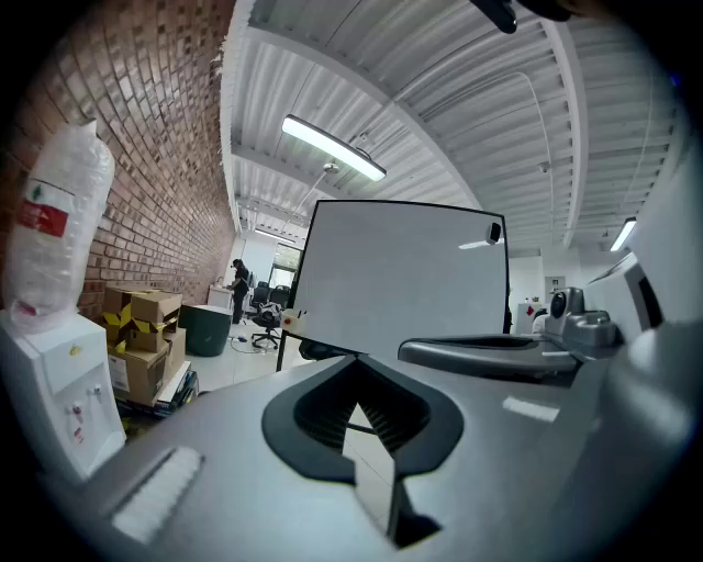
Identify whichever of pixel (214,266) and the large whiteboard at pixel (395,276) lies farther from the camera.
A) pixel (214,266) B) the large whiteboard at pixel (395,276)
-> A)
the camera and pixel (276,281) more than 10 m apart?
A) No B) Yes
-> A)
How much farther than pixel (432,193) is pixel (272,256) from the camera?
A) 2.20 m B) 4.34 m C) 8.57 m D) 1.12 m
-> A)
